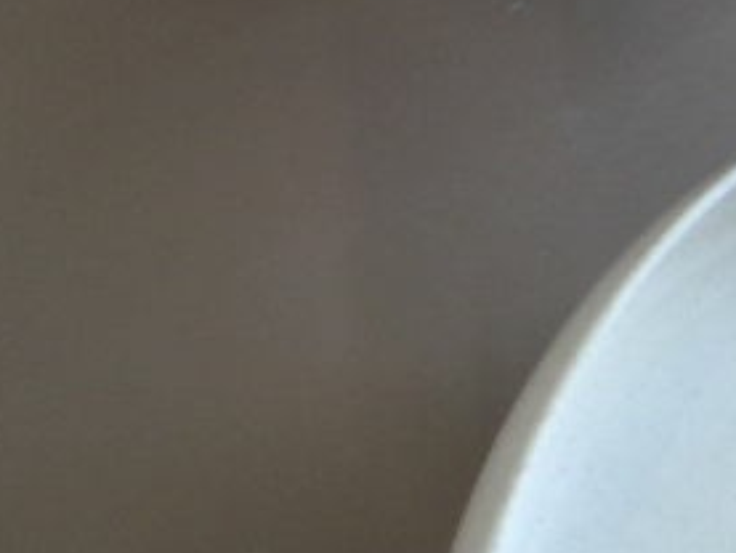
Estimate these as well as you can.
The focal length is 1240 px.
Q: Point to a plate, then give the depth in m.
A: (721, 437), 0.195 m
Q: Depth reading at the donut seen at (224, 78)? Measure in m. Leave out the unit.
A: Not found.
